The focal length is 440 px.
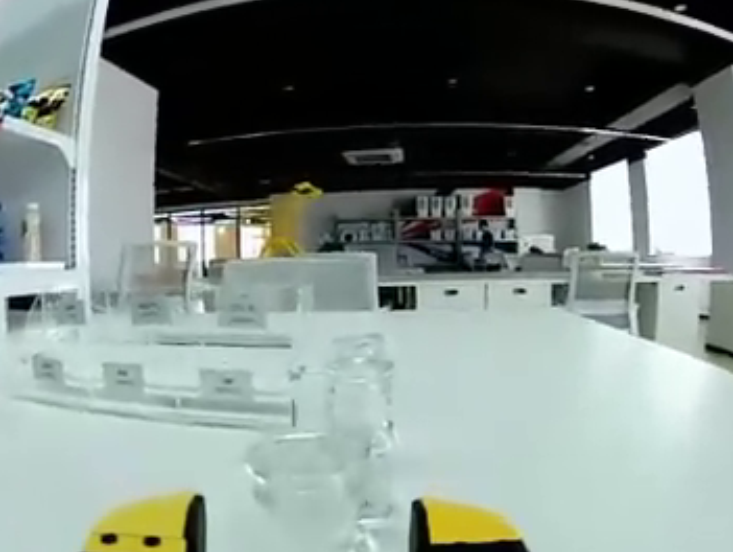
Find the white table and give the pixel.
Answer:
(671, 477)

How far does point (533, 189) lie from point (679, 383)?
5.767 m

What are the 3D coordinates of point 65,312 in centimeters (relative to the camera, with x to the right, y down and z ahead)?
(-35.4, 4.2, 43.3)

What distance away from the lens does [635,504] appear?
0.206 m

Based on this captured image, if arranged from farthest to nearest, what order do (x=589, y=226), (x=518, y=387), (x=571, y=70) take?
1. (x=589, y=226)
2. (x=571, y=70)
3. (x=518, y=387)

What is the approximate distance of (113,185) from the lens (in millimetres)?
3002

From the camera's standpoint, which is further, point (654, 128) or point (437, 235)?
point (437, 235)

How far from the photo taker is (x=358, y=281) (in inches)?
49.46

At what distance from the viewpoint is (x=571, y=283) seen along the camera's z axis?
7.952 ft

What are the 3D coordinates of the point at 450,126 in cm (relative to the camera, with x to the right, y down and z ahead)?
(103.1, -178.1, 502.6)

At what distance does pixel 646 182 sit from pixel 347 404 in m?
5.882

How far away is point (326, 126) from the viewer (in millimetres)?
5141

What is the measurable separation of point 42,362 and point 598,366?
684 millimetres

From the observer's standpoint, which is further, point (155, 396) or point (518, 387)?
point (518, 387)

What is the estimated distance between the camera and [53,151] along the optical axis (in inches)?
38.37

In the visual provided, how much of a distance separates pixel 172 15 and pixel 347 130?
295.6cm

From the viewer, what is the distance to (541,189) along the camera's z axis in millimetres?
5675

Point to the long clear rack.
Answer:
(174, 381)

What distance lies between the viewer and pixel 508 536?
0.082m
